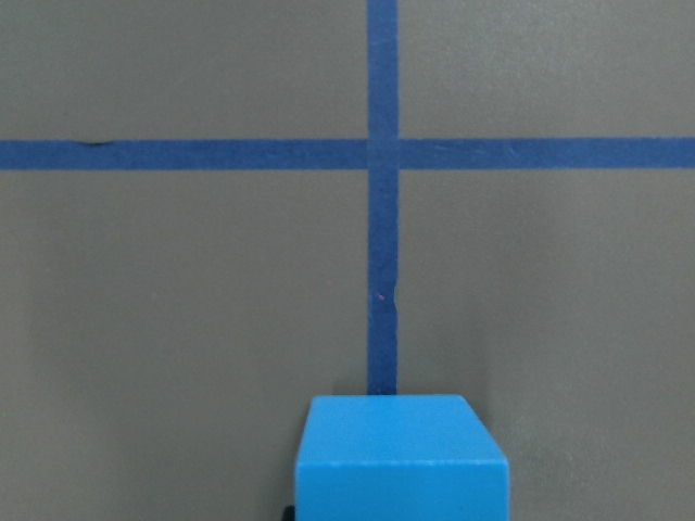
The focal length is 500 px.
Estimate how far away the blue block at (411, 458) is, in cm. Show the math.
Actual size ~ 4.8 cm
Edge pixels: (298, 458), (505, 458)
Apparent size = 505 - 298 = 207 px
Distance = focal length * actual size / apparent size = 500 * 4.8 / 207 = 11.6 cm
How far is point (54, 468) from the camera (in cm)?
17.4
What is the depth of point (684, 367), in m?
0.166
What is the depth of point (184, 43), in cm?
16.8
